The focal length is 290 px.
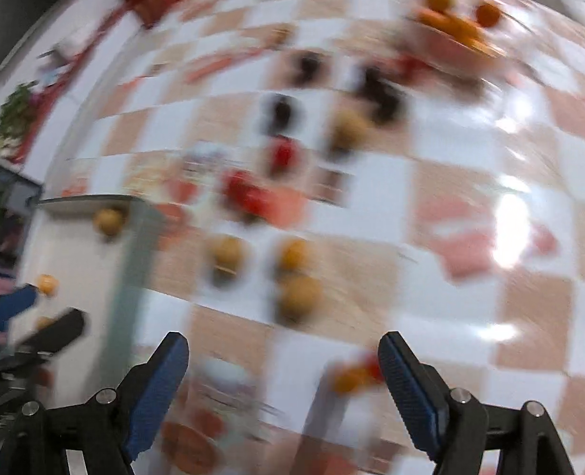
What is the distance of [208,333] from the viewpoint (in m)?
0.184

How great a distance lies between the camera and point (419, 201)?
174mm

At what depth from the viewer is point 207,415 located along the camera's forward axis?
0.165m

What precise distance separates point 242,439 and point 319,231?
146mm

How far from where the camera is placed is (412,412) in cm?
7.3

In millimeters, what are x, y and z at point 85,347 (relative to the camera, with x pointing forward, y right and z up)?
(202, -189, -97)

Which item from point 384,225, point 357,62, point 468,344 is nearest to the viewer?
point 468,344

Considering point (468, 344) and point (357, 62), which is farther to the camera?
point (357, 62)

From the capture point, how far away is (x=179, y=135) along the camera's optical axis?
0.253m

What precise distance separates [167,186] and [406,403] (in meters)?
0.237

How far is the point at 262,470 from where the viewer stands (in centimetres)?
14.4

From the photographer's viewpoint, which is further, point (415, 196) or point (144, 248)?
point (144, 248)

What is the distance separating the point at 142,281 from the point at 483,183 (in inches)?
10.10

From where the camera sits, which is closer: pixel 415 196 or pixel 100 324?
pixel 415 196

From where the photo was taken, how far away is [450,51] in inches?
6.35

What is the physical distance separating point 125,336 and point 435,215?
0.235 m

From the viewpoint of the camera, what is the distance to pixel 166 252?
214 mm

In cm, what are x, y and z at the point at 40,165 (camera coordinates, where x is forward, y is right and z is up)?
(119.3, -145.7, 46.1)

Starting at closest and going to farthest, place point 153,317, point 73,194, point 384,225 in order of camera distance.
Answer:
point 384,225
point 153,317
point 73,194

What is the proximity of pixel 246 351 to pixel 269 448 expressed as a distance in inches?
2.62

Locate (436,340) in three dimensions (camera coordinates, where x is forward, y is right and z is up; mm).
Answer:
(146, 83, -57)

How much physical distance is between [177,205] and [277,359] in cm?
14.5

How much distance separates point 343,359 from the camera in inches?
6.17
